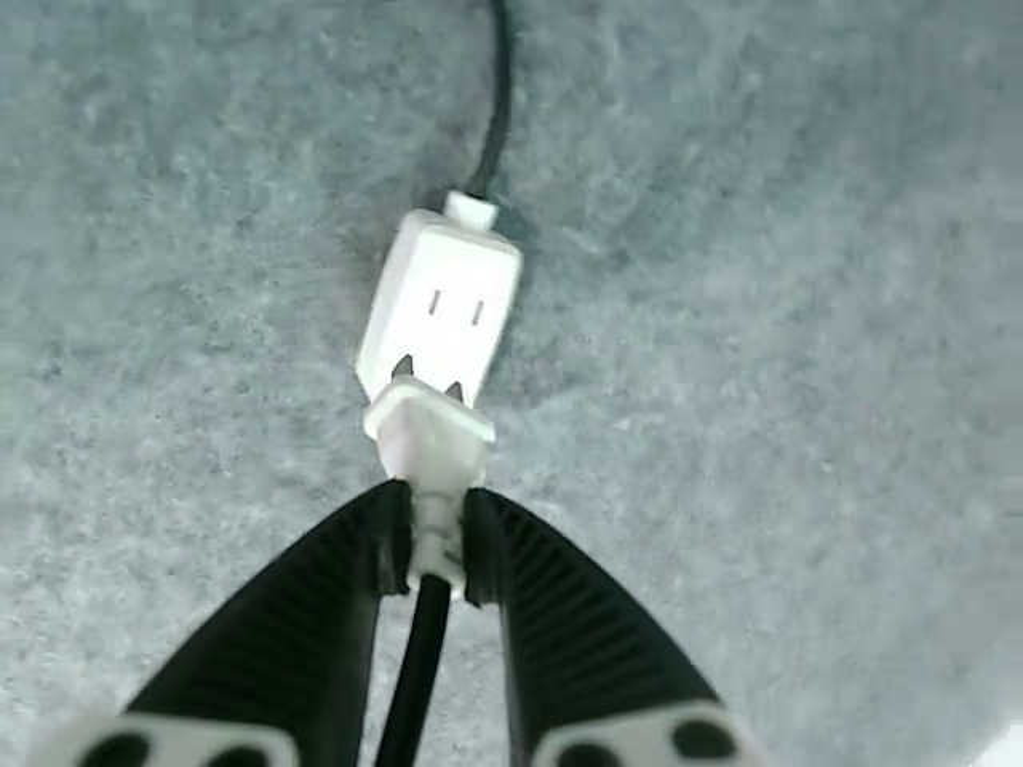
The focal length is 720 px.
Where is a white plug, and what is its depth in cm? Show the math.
Pixel: (449, 280)
Endpoints: (380, 285), (505, 324)
Apparent size = √((505 - 380)² + (324 - 285)²) = 131 px
True size ≈ 3.7 cm
Distance = focal length · true size / apparent size = 720 · 3.7 / 131 = 20.3 cm
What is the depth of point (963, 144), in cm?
26.1
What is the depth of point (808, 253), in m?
0.26
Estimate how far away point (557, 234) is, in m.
0.23
